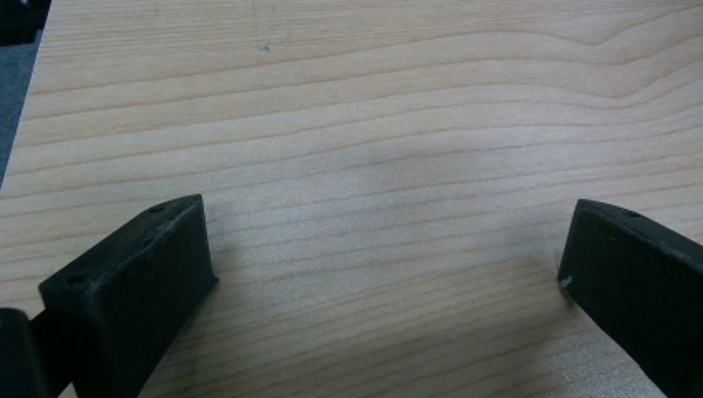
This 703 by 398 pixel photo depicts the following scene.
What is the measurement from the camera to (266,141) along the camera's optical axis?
10.8 centimetres

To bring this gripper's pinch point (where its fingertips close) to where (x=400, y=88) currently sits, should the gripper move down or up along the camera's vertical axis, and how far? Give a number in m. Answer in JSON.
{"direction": "up", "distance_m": 0.043}

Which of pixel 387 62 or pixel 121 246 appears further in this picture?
pixel 387 62

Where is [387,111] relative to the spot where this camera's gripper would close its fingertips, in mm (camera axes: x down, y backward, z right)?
(-34, -1, 1)

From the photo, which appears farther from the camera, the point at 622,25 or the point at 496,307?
the point at 622,25

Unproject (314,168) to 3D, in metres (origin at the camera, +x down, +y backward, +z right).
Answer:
(-0.009, -0.105, -0.010)

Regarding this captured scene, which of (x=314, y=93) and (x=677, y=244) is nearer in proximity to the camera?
(x=677, y=244)

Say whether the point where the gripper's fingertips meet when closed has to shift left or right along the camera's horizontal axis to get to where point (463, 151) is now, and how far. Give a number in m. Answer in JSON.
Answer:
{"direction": "right", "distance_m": 0.023}

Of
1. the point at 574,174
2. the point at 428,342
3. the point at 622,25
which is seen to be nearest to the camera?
the point at 428,342

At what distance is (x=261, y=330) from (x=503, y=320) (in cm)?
5.8

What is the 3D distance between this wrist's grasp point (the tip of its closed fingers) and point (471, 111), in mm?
44

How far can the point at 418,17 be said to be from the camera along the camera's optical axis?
13.2 cm

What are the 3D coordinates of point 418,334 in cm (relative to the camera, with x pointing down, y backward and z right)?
(3.2, -8.5, 1.6)

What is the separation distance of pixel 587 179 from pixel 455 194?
0.131 feet

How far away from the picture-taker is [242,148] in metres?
0.11

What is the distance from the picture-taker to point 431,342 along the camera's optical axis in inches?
3.32

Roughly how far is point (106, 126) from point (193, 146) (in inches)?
1.12

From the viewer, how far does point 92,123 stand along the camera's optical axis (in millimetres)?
110

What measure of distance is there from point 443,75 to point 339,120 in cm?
4.0

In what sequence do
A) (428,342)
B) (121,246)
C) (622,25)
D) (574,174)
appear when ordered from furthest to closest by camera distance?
(622,25)
(574,174)
(428,342)
(121,246)

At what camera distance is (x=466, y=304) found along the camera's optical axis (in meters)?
0.09

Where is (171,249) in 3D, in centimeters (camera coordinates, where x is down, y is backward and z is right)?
(1.0, -7.1, -3.6)

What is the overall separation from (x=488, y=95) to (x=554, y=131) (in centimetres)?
2.3

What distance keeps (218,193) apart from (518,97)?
99mm

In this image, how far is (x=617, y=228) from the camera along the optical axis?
2.92 inches

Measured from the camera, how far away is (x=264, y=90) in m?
0.12

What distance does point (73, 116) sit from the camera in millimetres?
112
